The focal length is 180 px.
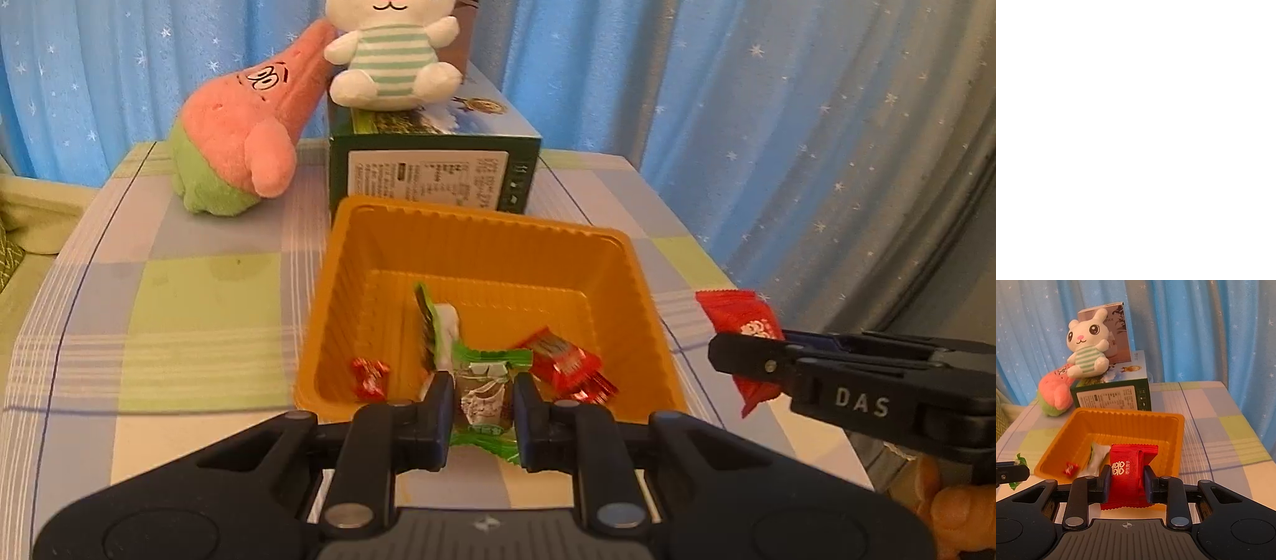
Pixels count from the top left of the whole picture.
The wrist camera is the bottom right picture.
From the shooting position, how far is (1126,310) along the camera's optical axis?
1.855 ft

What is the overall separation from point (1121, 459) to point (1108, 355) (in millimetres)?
451

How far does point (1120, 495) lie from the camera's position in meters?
0.125

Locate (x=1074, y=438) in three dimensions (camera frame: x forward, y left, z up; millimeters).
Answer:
(422, 150, -46)

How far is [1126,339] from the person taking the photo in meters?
0.497

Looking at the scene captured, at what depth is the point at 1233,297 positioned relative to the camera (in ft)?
1.506

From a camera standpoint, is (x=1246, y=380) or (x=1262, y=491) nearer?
(x=1262, y=491)

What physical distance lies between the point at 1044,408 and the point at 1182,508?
57.7cm

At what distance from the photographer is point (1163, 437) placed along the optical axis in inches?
16.32

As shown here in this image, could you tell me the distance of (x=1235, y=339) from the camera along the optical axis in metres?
0.555

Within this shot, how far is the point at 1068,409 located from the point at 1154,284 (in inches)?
21.34

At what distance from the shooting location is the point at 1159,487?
98 mm

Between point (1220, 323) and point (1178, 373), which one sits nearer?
point (1220, 323)

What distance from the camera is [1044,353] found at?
2.767ft

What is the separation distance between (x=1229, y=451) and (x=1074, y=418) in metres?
0.383

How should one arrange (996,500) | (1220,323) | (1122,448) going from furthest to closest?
(1220,323)
(996,500)
(1122,448)

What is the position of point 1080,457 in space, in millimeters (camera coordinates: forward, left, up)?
(409, 131, -90)
